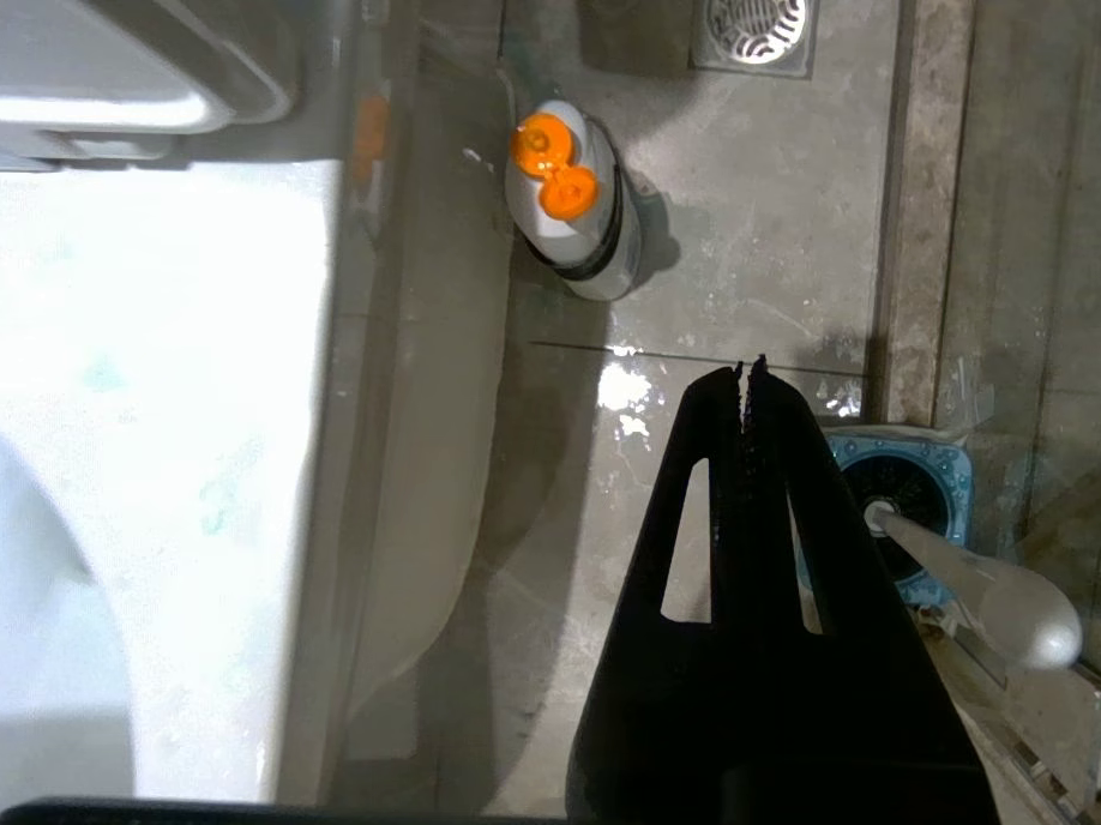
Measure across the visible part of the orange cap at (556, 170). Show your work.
Real span ≈ 5.6 cm
Opposite edges: (526, 119), (582, 213)
Apparent span = √((582 − 526)² + (213 − 119)²) = 109 px
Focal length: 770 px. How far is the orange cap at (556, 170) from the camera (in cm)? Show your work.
Distance from the camera = focal length × real span / apparent span = 770 × 5.6 / 109 = 39.6 cm
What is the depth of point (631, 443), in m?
0.65
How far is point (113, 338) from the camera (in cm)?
24.1
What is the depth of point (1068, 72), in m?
0.59
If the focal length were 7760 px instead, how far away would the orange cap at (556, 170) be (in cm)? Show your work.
Distance from the camera = focal length × real span / apparent span = 7760 × 5.6 / 109 = 398.7 cm
